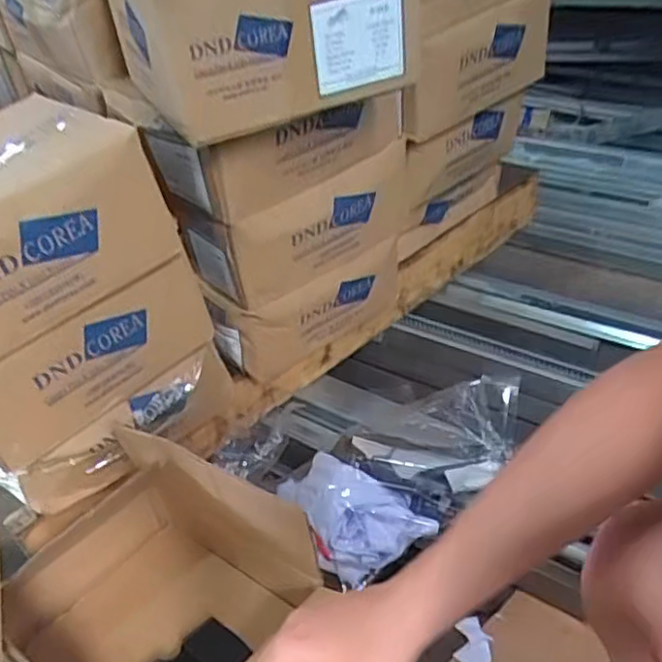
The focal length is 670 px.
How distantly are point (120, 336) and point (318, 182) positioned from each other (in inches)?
13.08

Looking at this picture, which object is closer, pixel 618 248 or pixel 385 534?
pixel 385 534

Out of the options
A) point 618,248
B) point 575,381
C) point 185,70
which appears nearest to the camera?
point 185,70

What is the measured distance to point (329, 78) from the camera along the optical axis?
0.765 m

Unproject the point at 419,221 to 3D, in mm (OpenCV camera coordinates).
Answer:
(150, -174, 1208)

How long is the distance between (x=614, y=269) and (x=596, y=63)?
2.913 ft

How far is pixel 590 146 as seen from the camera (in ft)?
6.536

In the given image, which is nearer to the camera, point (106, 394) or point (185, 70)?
point (185, 70)

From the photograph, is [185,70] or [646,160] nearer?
[185,70]

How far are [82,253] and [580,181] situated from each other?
1481 mm

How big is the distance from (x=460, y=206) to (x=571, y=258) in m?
0.425

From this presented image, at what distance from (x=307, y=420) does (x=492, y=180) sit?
608 mm

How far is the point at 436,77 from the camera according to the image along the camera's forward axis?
995 mm

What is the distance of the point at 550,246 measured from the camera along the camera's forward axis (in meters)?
1.603

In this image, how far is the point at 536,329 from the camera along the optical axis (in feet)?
3.986

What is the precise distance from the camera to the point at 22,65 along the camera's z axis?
3.619 feet

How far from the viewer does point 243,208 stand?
2.790ft

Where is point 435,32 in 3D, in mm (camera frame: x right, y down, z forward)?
(134, -370, 961)

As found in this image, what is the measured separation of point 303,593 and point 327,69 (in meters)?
0.588

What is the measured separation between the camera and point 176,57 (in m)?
0.696

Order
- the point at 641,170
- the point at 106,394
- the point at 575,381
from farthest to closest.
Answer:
the point at 641,170
the point at 575,381
the point at 106,394

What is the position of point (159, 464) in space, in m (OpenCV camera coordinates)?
(-0.210, 0.166, 0.793)

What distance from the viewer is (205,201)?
0.856m
